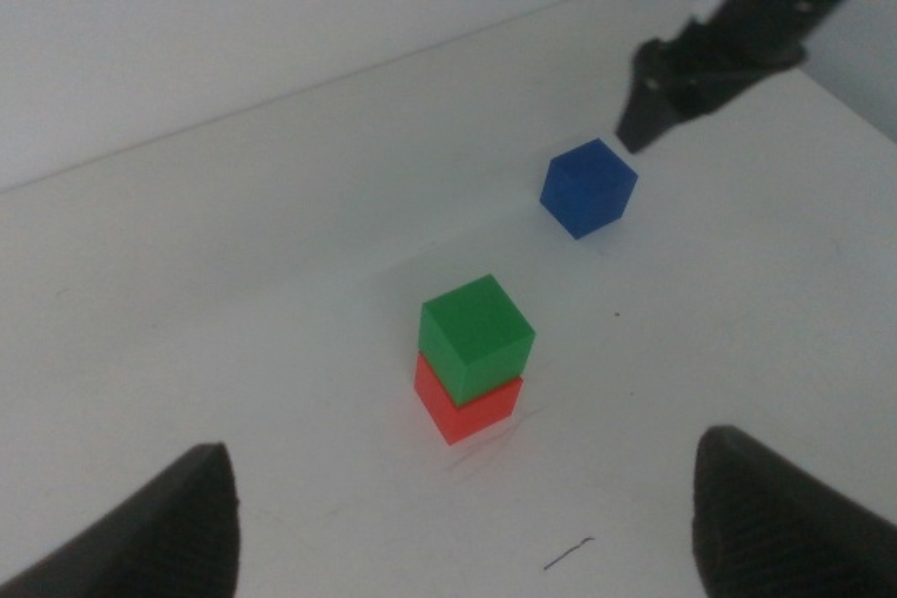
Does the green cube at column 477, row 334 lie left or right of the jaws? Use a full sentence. The lateral correction needed for the green cube at column 477, row 334 is to the right.
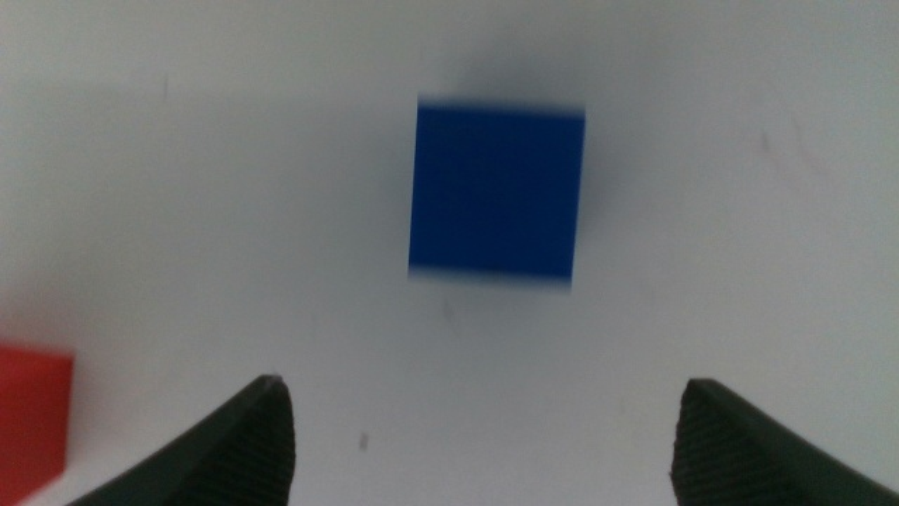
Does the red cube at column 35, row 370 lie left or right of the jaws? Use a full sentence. The lateral correction needed for the red cube at column 35, row 370 is to the left.
